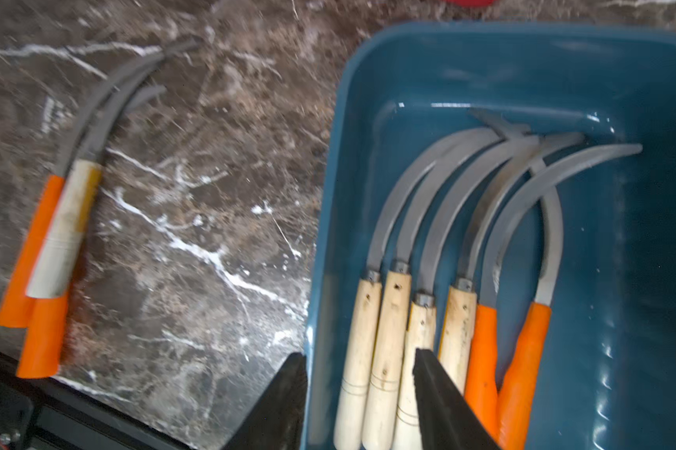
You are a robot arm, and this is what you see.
In OpenGL-style texture coordinates with v = 0 at the bottom of the image, which has the smaller v, the grey metal blade at x=595, y=155 or the smooth pale wooden handle at x=391, y=328?
The smooth pale wooden handle.
If a zoomed-in crop is centered on the grey metal blade at x=595, y=155 and I want it on the smooth pale wooden handle at x=391, y=328 instead, which way do I slide the crop, right or left?
Left.
Splitting the photo into two halves along a vertical line through the gripper, is the orange handle at x=519, y=382 found in the right or left part?
Right.
If the grey metal blade at x=595, y=155 is pushed straight away from the smooth pale wooden handle at x=391, y=328, which way does the grey metal blade at x=595, y=155 slide in the image, right or left?
Right.
In standard image coordinates, is the x value of the orange handle at x=519, y=382 less than half the image width?
No.
If y counts upward from the bottom of the image, does min(y of the orange handle at x=519, y=382, y of the grey metal blade at x=595, y=155) equal the y of the orange handle at x=519, y=382?
Yes.
